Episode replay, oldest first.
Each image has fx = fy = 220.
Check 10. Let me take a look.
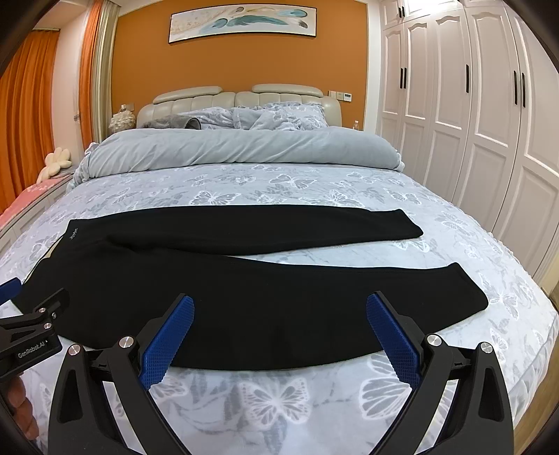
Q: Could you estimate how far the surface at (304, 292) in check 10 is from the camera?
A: roughly 283 millimeters
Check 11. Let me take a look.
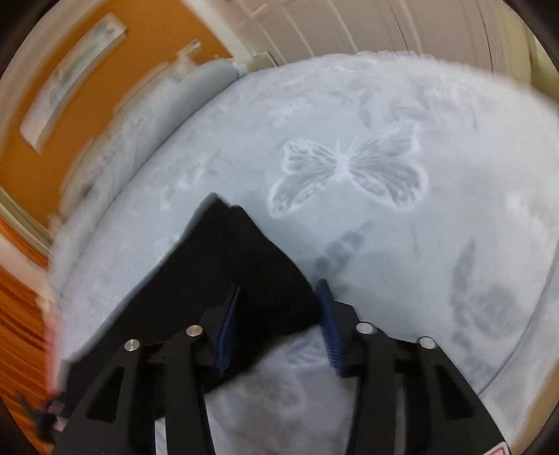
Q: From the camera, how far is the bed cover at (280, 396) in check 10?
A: roughly 169 millimeters
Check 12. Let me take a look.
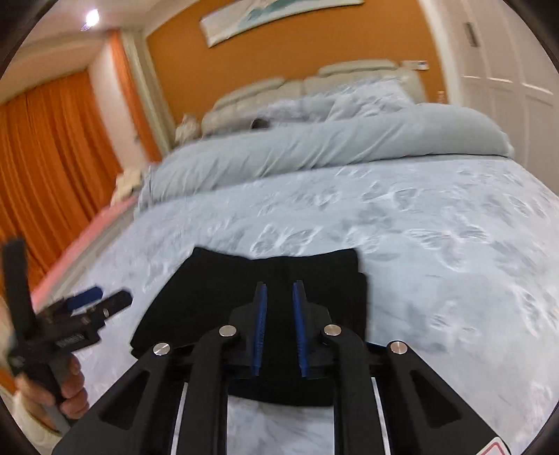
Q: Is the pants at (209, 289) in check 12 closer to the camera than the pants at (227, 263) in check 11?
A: no
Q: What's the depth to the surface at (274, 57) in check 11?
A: roughly 1416 millimeters
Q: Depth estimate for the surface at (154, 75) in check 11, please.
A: roughly 1269 millimeters
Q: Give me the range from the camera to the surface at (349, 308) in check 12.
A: roughly 209 millimeters
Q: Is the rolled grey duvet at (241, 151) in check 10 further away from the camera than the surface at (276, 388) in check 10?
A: yes
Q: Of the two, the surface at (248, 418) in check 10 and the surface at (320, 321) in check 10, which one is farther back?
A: the surface at (320, 321) in check 10
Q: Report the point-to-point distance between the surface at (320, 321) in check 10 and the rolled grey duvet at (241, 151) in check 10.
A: roughly 816 millimeters
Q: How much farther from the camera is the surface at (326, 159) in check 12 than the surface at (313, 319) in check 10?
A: 451 millimeters
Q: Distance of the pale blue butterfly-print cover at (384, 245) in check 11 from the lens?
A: roughly 110 millimeters
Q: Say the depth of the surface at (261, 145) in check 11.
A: roughly 248 millimeters
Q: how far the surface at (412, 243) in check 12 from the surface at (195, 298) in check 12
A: roughly 348 millimeters
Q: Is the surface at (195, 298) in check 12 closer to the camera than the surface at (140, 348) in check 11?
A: no
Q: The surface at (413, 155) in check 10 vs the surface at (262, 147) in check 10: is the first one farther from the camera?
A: yes
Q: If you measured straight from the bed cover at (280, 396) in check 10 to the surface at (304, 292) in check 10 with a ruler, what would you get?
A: roughly 143 millimeters
